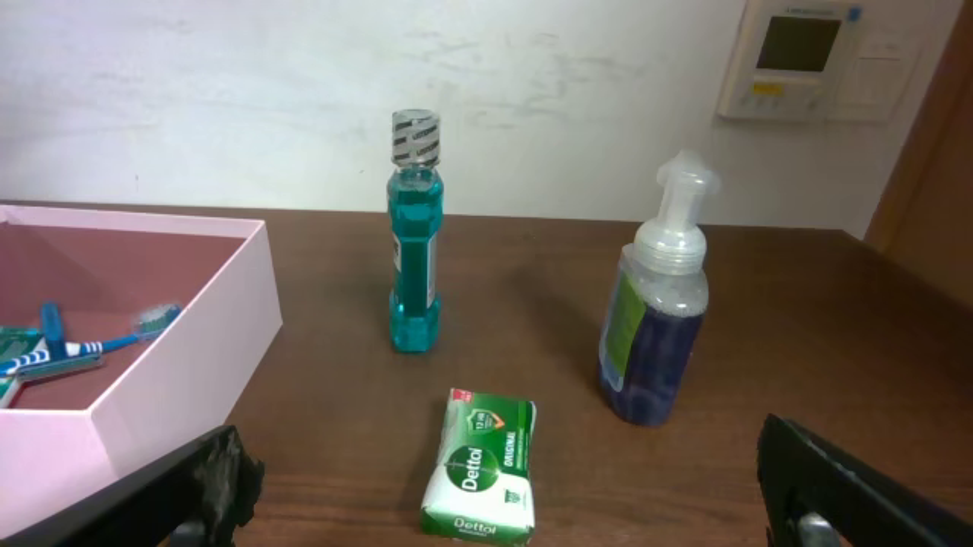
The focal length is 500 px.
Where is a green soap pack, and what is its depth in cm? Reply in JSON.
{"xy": [478, 502], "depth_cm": 24.3}
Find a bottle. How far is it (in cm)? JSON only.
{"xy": [660, 298], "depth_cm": 29.4}
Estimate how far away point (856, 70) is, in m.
0.557
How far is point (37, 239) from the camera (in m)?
0.363
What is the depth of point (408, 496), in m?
0.277
